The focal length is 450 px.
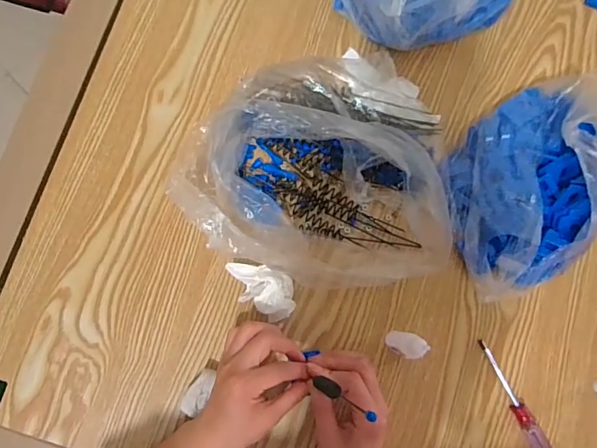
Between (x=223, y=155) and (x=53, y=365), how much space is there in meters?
0.274

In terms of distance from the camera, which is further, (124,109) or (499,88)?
(499,88)

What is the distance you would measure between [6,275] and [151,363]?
7.04 inches

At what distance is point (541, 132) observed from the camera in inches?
19.69

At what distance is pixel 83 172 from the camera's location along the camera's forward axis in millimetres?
484

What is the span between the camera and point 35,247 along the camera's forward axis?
18.05 inches

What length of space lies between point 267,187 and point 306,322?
152mm

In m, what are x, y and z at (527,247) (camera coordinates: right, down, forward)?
(0.229, 0.026, 0.471)

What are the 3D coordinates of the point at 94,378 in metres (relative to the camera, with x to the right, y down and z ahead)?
(-0.208, 0.157, 0.434)

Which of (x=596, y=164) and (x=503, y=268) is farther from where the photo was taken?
(x=503, y=268)

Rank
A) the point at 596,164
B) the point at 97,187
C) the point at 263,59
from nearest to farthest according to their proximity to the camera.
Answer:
the point at 596,164, the point at 97,187, the point at 263,59

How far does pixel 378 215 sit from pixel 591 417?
311mm

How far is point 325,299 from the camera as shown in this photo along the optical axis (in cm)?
48.0

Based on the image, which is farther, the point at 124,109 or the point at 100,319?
the point at 124,109

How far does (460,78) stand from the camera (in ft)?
1.836

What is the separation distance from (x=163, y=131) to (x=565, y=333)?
49.3 cm

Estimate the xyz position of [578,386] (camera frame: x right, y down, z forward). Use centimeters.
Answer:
(29.8, 17.5, 48.9)

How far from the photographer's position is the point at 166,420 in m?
0.432

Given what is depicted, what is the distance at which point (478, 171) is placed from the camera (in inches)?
19.63

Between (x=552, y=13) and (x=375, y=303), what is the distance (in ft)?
1.364

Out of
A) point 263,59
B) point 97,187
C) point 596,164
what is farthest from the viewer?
point 263,59

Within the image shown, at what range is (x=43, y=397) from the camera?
0.424m

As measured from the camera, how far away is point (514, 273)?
480 millimetres
